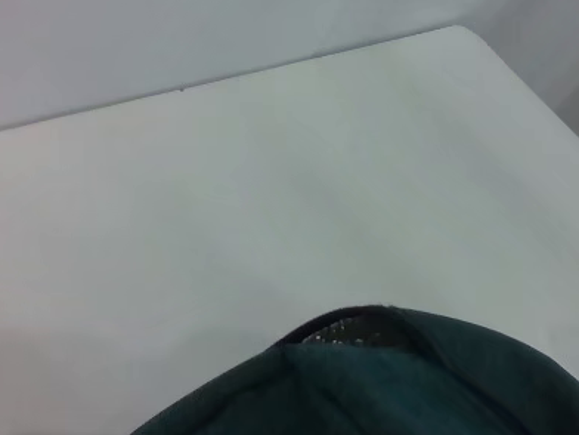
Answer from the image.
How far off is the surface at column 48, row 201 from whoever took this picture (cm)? I'd say 42.8 centimeters.
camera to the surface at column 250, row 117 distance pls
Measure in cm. The camera is 54.9 centimeters from the surface at column 250, row 117.
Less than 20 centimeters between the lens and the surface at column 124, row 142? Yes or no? No
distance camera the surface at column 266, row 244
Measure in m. Estimated at 0.486 meters.
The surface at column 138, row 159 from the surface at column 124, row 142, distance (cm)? Somewhere around 1.1 centimeters.
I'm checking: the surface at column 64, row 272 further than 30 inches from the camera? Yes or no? No
